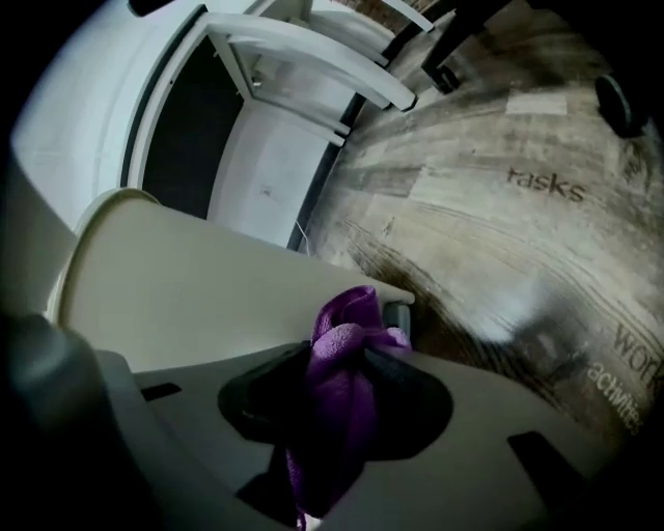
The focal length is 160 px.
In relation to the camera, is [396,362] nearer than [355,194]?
Yes

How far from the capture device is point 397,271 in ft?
0.90

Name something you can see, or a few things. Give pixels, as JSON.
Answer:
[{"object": "purple cloth", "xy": [332, 415]}]

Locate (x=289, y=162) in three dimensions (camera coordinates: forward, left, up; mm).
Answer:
(942, 311, 730)

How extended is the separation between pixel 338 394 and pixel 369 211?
0.42 meters

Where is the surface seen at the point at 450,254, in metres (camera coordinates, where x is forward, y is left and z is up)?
(0.190, -0.161, 0.019)

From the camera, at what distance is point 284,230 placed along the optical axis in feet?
3.82

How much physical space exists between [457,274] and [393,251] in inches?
5.33

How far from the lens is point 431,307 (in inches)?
7.79

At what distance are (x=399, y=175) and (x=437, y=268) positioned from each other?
256 mm

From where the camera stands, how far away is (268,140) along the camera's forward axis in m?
0.83

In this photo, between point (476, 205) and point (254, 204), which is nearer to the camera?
point (476, 205)

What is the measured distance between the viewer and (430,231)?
23.0cm

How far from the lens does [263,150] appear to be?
85.4 cm

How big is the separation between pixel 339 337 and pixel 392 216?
0.31m

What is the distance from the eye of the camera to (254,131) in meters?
0.77

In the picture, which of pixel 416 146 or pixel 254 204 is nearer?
pixel 416 146

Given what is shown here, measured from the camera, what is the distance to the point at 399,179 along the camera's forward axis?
328mm
